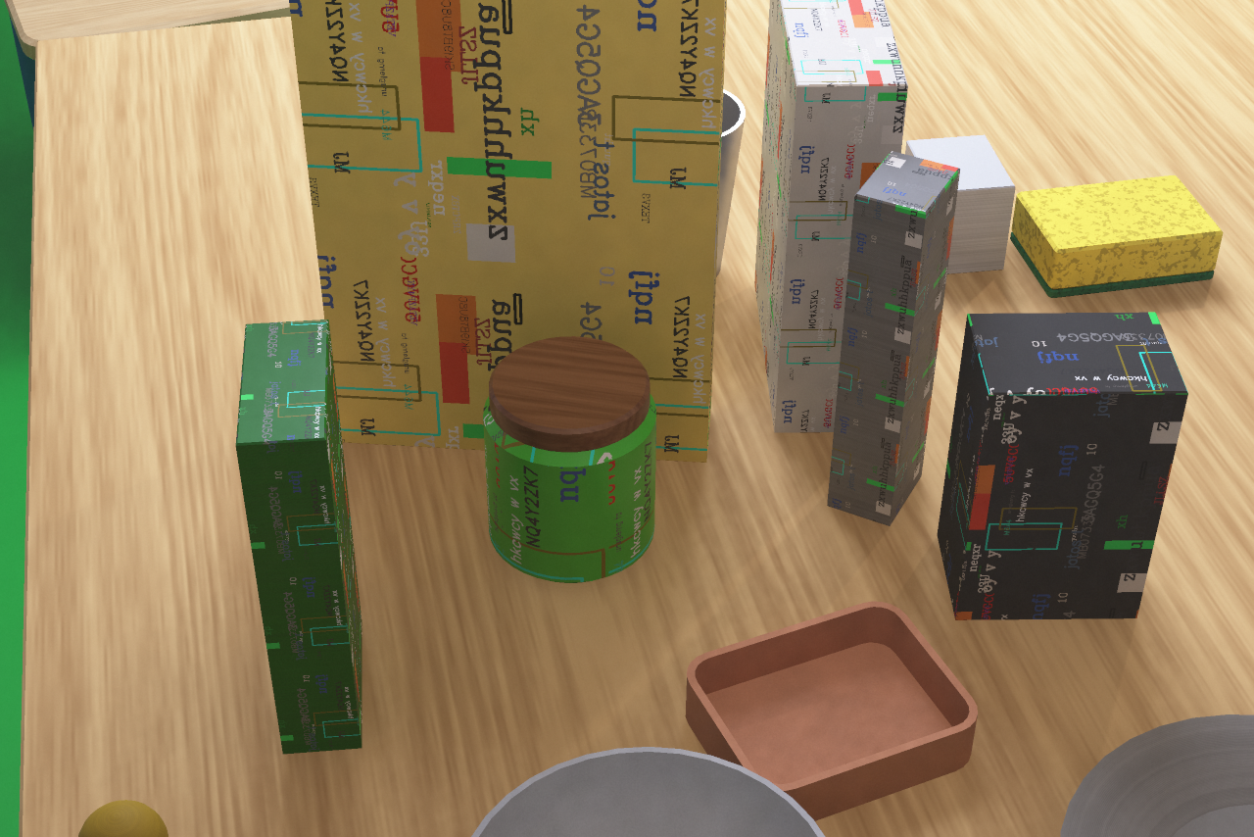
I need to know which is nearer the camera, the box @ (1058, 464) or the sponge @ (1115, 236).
The box
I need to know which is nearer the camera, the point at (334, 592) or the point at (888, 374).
The point at (334, 592)
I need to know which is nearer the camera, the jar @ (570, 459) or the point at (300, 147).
The jar @ (570, 459)
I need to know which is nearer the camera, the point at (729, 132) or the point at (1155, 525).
The point at (1155, 525)
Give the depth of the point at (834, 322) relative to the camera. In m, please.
Around 1.083 meters
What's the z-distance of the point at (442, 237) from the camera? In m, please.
Around 1.030 meters
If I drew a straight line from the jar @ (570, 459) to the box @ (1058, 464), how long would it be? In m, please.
Around 0.239 meters
